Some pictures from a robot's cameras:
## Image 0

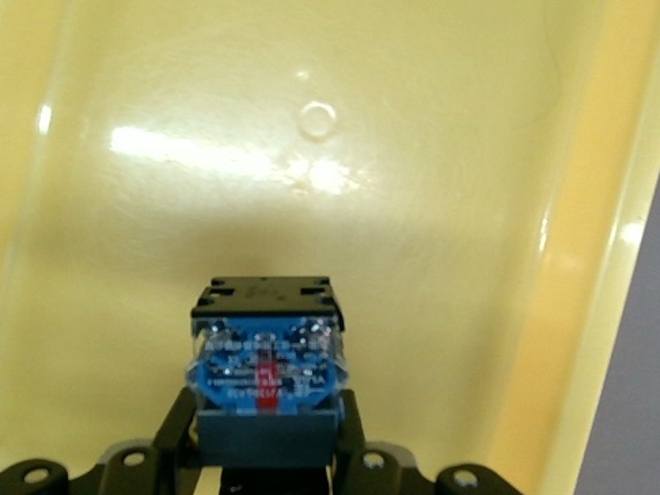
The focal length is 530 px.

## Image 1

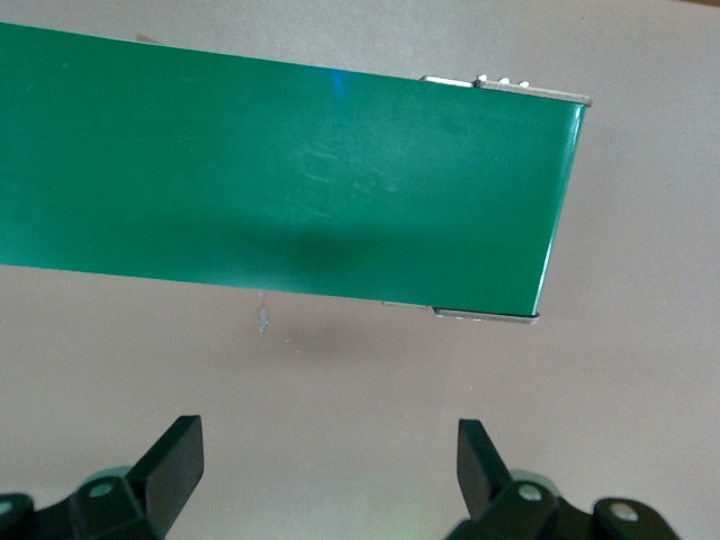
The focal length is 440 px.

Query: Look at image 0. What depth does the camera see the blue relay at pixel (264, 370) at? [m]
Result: Roughly 0.131 m from the viewpoint.
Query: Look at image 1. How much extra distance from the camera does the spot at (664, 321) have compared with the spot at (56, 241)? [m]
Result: About 0.119 m further away.
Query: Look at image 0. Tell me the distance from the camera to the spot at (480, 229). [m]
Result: Roughly 0.231 m from the viewpoint.
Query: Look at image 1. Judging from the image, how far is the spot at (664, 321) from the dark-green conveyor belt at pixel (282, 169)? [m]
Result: My estimate is 0.374 m.
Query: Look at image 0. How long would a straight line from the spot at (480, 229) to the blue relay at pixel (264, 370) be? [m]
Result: About 0.135 m, straight-line.
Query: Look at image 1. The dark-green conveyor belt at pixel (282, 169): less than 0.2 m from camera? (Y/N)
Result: N
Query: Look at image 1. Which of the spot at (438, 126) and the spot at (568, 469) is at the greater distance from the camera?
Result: Looks like the spot at (568, 469).
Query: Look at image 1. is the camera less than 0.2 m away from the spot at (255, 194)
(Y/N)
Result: N
